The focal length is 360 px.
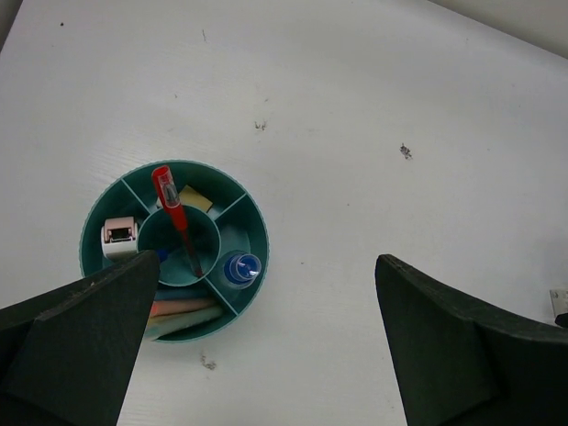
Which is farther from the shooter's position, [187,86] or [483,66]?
[483,66]

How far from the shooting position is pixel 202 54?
1.413 ft

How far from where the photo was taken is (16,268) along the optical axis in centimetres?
33.4

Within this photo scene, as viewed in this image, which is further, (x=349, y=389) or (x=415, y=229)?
(x=415, y=229)

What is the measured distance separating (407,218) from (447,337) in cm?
39.5

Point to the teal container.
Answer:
[174,164]

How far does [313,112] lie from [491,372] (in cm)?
41.8

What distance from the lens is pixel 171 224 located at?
0.297 metres

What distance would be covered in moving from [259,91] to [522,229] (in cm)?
41.3

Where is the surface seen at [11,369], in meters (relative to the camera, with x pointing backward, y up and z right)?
(-0.068, -0.030, -0.053)

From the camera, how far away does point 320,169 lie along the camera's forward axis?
1.450ft

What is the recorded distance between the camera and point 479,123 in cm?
52.9

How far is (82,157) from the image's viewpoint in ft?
1.215

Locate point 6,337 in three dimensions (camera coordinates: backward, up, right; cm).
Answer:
(-6.6, -2.4, -5.3)

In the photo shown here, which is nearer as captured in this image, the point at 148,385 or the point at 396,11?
the point at 148,385

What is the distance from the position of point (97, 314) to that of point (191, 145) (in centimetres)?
32.7

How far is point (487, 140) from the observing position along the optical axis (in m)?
0.526

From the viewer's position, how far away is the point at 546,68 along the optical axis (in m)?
0.592
